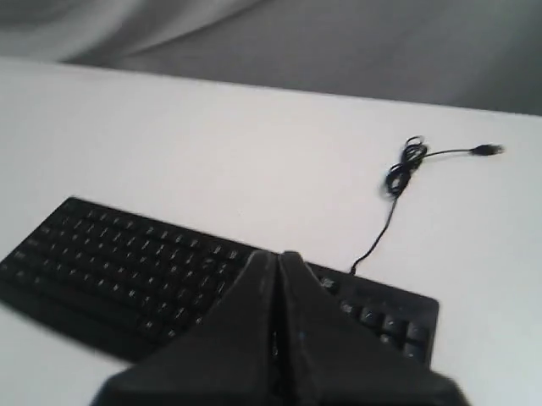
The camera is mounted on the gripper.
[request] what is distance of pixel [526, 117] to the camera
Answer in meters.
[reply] The camera is 0.581 meters from pixel [526, 117].
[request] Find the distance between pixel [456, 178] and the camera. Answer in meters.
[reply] The depth is 0.507 meters.
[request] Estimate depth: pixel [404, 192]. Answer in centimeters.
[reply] 49.7 centimeters.
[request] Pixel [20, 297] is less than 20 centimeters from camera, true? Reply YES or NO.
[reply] NO.
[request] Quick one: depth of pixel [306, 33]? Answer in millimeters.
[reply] About 1041 millimeters.
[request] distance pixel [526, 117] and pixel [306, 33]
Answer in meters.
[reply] It's about 0.601 meters.
